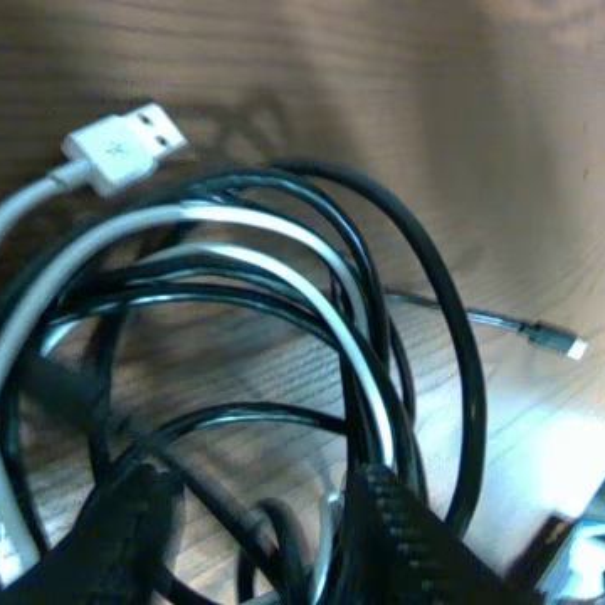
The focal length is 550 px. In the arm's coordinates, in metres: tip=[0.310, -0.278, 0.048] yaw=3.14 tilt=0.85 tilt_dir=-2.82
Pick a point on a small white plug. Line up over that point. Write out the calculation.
Small white plug: pixel (123, 143)
Where the gripper would land: (94, 408)
Offset right in the picture: about 0.008 m
Offset up in the picture: about 0.061 m
Picture right, in the arm's axes = (cos(yaw), sin(yaw)) = (cos(3.14), sin(3.14)) = (-1.000, 0.002)
Picture up, in the arm's axes = (-sin(yaw), cos(yaw)) = (-0.002, -1.000)
Move = offset right * picture right + offset up * picture up = 0.008 * (-1.000, 0.002) + 0.061 * (-0.002, -1.000) = (-0.008, -0.061) m
Target = tip + move = (0.310, -0.278) + (-0.008, -0.061) = (0.302, -0.339) m
Length of the move = sqrt((-0.008)^2 + (-0.061)^2) = 0.062 m
Lined up before the move (within 0.02 m)? 0.062 >= 0.02, so no
